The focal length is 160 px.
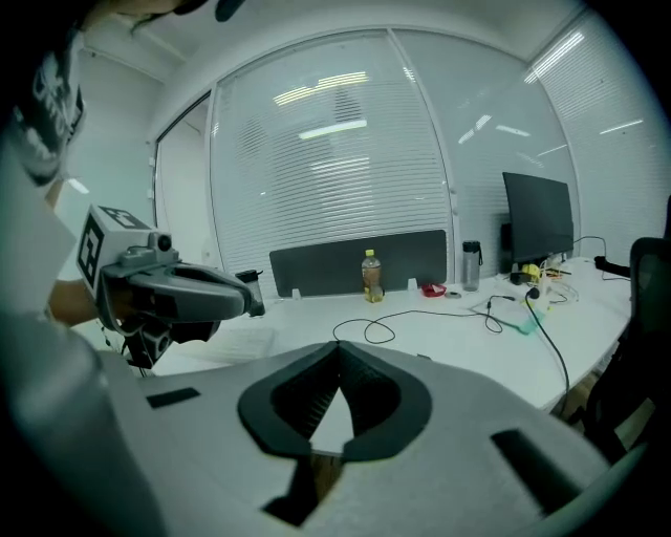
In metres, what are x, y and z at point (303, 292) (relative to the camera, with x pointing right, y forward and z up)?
(-0.160, 0.748, -0.138)

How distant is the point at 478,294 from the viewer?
495 mm

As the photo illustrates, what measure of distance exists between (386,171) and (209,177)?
3.326ft

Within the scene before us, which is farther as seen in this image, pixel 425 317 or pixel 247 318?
pixel 247 318

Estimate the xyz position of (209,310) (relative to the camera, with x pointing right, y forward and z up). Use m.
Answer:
(-0.094, 0.095, -0.035)

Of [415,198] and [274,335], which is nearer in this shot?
[274,335]

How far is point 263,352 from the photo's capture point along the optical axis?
0.365m

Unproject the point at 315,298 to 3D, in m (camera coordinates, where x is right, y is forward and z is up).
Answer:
(-0.104, 0.746, -0.168)

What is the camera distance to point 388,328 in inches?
17.08

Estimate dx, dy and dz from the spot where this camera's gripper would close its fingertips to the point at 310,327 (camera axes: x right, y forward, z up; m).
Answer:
(-0.079, 0.396, -0.162)

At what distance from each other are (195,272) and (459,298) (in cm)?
72.9

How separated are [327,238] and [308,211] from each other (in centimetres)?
15.5

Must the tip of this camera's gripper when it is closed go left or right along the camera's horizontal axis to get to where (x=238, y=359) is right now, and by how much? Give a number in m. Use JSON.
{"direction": "left", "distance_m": 0.245}

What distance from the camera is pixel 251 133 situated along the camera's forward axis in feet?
2.197

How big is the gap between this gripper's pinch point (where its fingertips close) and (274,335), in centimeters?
43.2

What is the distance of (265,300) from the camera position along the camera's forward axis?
2.638ft

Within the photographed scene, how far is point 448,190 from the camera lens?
580 millimetres

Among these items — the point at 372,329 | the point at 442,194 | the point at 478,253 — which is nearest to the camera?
the point at 372,329

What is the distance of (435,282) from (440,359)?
43.4 cm

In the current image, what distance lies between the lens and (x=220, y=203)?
773 millimetres

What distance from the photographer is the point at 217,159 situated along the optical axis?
727 millimetres

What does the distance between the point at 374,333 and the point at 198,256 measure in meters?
2.277

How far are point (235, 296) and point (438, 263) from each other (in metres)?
0.729

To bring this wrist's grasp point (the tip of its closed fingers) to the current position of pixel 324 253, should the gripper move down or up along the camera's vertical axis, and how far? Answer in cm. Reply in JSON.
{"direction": "up", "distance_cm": 9.8}

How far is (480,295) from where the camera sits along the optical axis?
481 millimetres

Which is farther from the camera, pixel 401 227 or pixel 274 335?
pixel 401 227

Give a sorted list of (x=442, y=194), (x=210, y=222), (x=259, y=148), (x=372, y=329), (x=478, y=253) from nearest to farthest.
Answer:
(x=372, y=329) → (x=478, y=253) → (x=442, y=194) → (x=259, y=148) → (x=210, y=222)
